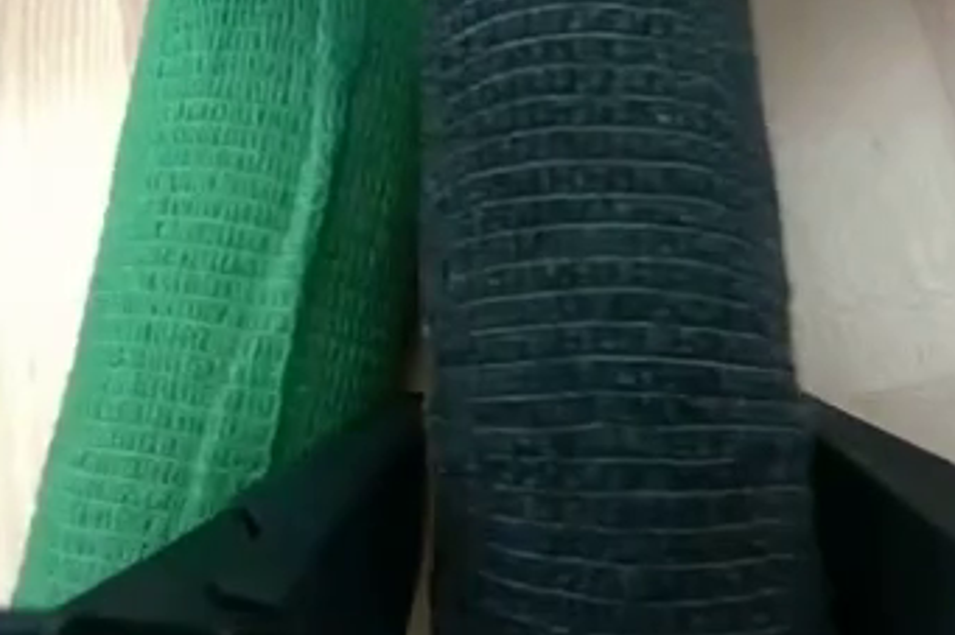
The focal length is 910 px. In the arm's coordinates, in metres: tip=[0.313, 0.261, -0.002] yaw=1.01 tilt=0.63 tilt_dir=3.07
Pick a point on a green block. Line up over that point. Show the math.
Green block: pixel (236, 241)
Going straight down, the gripper lands at: (593, 426)
Gap right in the picture ≈ -0.029 m
Gap up in the picture ≈ 0.018 m
Picture right, in the arm's axes = (cos(yaw), sin(yaw)) = (cos(1.01), sin(1.01)) = (0.532, 0.847)
Picture up, in the arm's axes = (-sin(yaw), cos(yaw)) = (-0.847, 0.532)
Move = gap right × picture right + gap up × picture up = -0.029 × (0.532, 0.847) + 0.018 × (-0.847, 0.532) = (-0.031, -0.015) m
Target = tip + move = (0.313, 0.261) + (-0.031, -0.015) = (0.282, 0.246) m
Distance to move = √((-0.031)² + (-0.015)²) = 0.034 m
Lined up before moving (within 0.02 m)? 0.034 ≥ 0.02, so no
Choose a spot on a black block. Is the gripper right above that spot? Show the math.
Black block: pixel (600, 496)
Going straight down, the gripper lands at: (593, 426)
Gap right in the picture ≈ 0.008 m
Gap up in the picture ≈ -0.007 m
Picture right, in the arm's axes = (cos(yaw), sin(yaw)) = (cos(1.01), sin(1.01)) = (0.532, 0.847)
Picture up, in the arm's axes = (-sin(yaw), cos(yaw)) = (-0.847, 0.532)
Move = gap right × picture right + gap up × picture up = 0.008 × (0.532, 0.847) + (-0.007) × (-0.847, 0.532) = (0.010, 0.003) m
Target = tip + move = (0.313, 0.261) + (0.010, 0.003) = (0.323, 0.264) m
Distance to move = √(0.010² + 0.003²) = 0.010 m
Lined up (within 0.02 m)? 0.010 < 0.02, so yes
